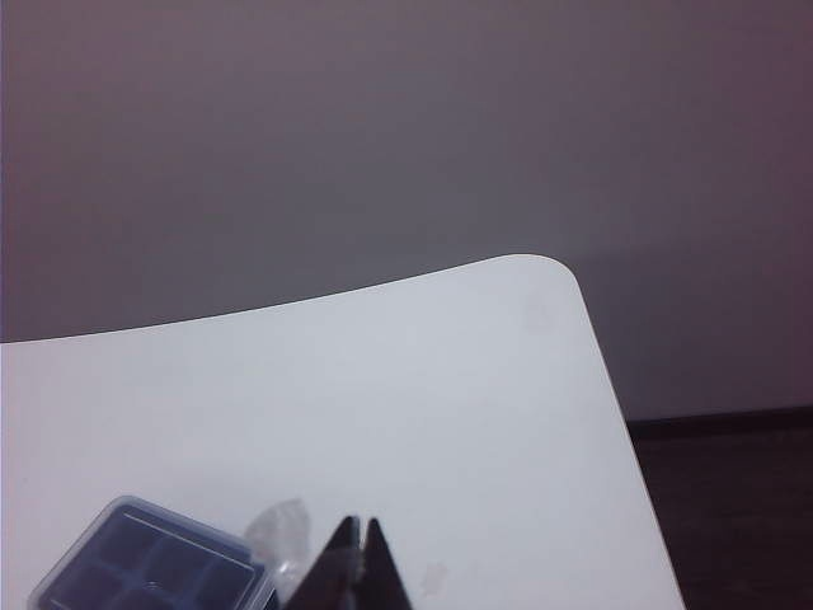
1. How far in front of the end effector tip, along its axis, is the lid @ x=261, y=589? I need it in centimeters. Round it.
Roughly 9cm.
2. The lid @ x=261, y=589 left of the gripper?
Yes.
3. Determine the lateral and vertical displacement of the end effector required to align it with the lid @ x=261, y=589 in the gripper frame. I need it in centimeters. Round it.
The gripper should go 6cm left and 17cm down.
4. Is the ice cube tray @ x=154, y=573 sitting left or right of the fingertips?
Left for the ice cube tray @ x=154, y=573.
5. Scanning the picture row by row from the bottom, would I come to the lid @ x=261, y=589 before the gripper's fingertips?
Yes.
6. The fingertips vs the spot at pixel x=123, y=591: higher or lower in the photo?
The fingertips are higher in the photo.
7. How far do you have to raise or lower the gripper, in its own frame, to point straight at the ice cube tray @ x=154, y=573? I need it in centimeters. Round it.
Go 18cm down.
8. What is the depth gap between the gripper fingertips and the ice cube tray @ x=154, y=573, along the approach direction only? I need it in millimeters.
Around 106mm to go.
